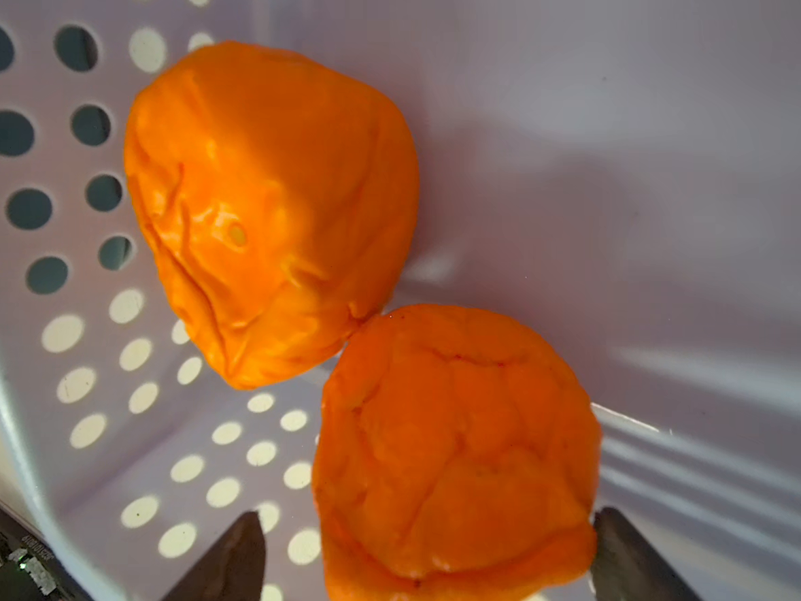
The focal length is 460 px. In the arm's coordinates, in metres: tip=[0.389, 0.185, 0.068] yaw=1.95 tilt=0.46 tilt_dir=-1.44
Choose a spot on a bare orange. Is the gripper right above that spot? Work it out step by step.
Bare orange: pixel (451, 468)
Spot straight below the gripper: (435, 535)
Error right in the image ≈ 0.004 m
Error up in the image ≈ 0.018 m
Image right, in the arm's axes = (cos(yaw), sin(yaw)) = (cos(1.95), sin(1.95)) = (-0.370, 0.929)
Image up, in the arm's axes = (-sin(yaw), cos(yaw)) = (-0.929, -0.370)
Move = error right · image right + error up · image up = 0.004 · (-0.370, 0.929) + 0.018 · (-0.929, -0.370) = (-0.018, -0.003) m
Goal = tip + move = (0.389, 0.185) + (-0.018, -0.003) = (0.371, 0.182) m
Distance to move = √((-0.018)² + (-0.003)²) = 0.018 m
Lined up (within 0.02 m)? 0.018 < 0.02, so yes
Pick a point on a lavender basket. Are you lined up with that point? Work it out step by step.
Lavender basket: pixel (791, 150)
Spot straight below the gripper: (435, 535)
Error right in the image ≈ 0.054 m
Error up in the image ≈ 0.071 m
Image right, in the arm's axes = (cos(yaw), sin(yaw)) = (cos(1.95), sin(1.95)) = (-0.370, 0.929)
Image up, in the arm's axes = (-sin(yaw), cos(yaw)) = (-0.929, -0.370)
Move = error right · image right + error up · image up = 0.054 · (-0.370, 0.929) + 0.071 · (-0.929, -0.370) = (-0.086, 0.024) m
Goal = tip + move = (0.389, 0.185) + (-0.086, 0.024) = (0.303, 0.209) m
Distance to move = √((-0.086)² + 0.024²) = 0.089 m
Lined up (within 0.02 m)? 0.089 ≥ 0.02, so no
